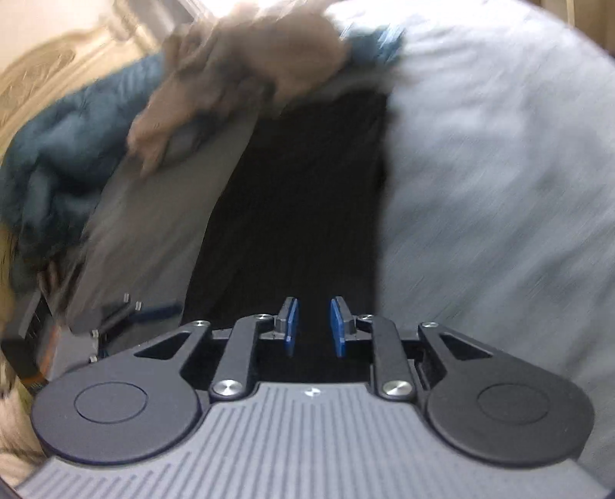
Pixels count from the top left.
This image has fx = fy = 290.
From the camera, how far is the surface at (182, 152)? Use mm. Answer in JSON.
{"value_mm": 558}
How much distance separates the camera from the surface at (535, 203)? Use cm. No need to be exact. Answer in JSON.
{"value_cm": 19}
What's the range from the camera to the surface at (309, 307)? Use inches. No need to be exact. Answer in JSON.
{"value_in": 9}
